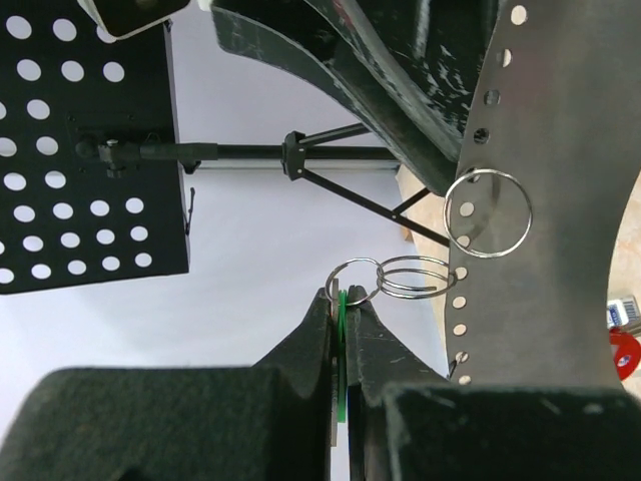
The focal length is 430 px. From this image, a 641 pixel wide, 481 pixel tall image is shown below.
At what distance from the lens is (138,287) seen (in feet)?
2.679

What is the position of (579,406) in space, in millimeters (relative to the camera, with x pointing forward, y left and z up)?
(32, -20, -13)

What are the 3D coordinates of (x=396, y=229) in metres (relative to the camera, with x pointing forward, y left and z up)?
(0.964, -0.170, 0.024)

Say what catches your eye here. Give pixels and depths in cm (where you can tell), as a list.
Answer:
- green tag [342,335]: 10.4 cm
- keyring [530,213]

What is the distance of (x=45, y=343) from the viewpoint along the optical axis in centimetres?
74.5

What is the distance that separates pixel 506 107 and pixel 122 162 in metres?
0.519

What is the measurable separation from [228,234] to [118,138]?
371mm

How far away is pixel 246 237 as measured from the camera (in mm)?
901

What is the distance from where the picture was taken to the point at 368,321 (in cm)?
11.1

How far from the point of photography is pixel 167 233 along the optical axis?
24.87 inches

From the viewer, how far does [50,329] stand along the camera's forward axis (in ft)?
2.482

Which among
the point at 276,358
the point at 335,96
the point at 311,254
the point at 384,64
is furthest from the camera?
the point at 311,254

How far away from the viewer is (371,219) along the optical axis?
3.187 feet

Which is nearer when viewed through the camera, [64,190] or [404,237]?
[64,190]

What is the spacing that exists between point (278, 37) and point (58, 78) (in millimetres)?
464

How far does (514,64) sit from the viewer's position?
0.399ft

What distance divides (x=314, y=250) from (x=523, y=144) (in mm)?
783

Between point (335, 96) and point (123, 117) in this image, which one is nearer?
point (335, 96)
